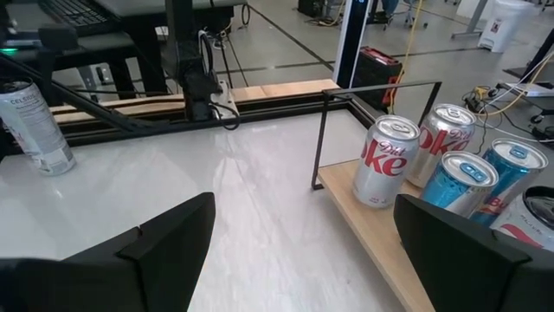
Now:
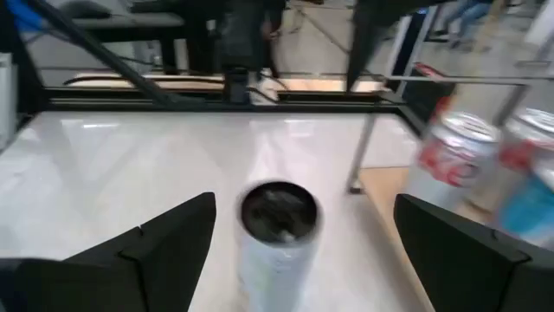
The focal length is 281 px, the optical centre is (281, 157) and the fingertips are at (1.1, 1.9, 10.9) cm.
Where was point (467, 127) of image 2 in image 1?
[394, 128]
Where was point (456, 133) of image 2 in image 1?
[386, 135]
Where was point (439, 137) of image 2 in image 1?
[375, 138]
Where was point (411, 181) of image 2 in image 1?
[360, 173]
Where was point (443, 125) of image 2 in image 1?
[377, 128]
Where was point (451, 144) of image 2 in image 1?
[383, 144]
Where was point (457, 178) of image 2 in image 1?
[392, 169]
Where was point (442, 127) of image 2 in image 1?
[376, 131]
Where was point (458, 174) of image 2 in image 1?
[392, 166]
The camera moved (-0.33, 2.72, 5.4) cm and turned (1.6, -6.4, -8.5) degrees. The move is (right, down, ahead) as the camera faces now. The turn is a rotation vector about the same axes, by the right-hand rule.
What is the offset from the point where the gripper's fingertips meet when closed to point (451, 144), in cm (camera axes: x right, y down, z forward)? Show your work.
Same point in image 1: (383, 144)
Lens distortion: small
Corrected for the turn = (383, 144) rotated by (-1.6, 6.4, 8.5) degrees = (420, 170)
Disparity in x = 420 - 451 = -31 px
Pixels from centre = 420 - 281 = 139 px
Depth = (focal length · move right - pixels from centre · move ahead) / disparity = (281 · (-0.33) - 139 · 5.4) / (-31) = (-92.73 - 750.6) / (-31) = -843.33 / (-31) = 27.2 cm
Right of the camera ≈ 16.6 cm
Down from the camera ≈ -1.3 cm
From the fingertips = (right, down, depth) - fingertips = (16.6, -1.3, 27.2) - (1.1, 1.9, 10.9) = (15.5, -3.2, 16.3) cm
Would the fingertips close on that exact spot? no
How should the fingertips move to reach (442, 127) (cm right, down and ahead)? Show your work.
Same point in image 1: (376, 131)
Lens distortion: small
Corrected for the turn = (376, 131) rotated by (-1.6, 6.4, 8.5) degrees = (415, 155)
Disparity in y = 155 - 127 = 28 px
Pixels from centre = 155 - 157 = -2 px
Depth = (focal length · move down - pixels from centre · move ahead) / disparity = (281 · 2.72 - (-2) · 5.4) / 28 = (764.32 - (-10.8)) / 28 = 775.12 / 28 = 27.7 cm
Right of the camera ≈ 16.1 cm
Down from the camera ≈ -3.0 cm
From the fingertips = (right, down, depth) - fingertips = (16.1, -3.0, 27.7) - (1.1, 1.9, 10.9) = (15.0, -4.9, 16.8) cm
Would the fingertips close on that exact spot? no
